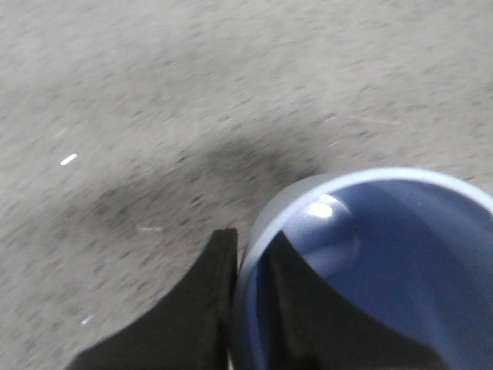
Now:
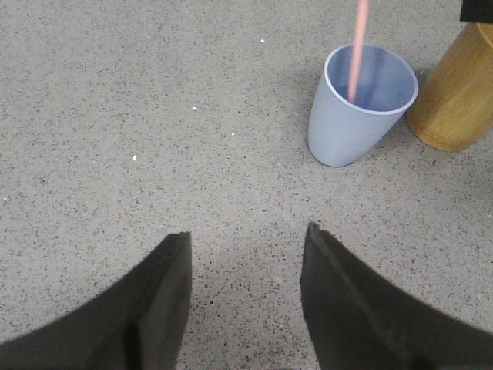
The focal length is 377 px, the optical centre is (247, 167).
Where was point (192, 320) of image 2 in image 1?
out of view
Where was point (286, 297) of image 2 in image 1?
out of view
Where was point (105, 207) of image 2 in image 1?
out of view
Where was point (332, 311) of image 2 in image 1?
on the gripper
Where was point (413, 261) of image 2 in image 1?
out of view
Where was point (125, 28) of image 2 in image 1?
out of view
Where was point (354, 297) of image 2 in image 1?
on the gripper
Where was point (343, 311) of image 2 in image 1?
on the gripper
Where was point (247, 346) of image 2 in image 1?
out of view
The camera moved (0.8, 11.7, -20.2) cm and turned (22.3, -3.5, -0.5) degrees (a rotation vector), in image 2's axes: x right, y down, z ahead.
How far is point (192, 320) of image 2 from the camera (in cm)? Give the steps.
In image 1: out of view, so can't triangulate
Depth: about 30.2 cm
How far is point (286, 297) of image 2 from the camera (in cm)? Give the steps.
In image 1: out of view, so can't triangulate
Depth: about 31.8 cm
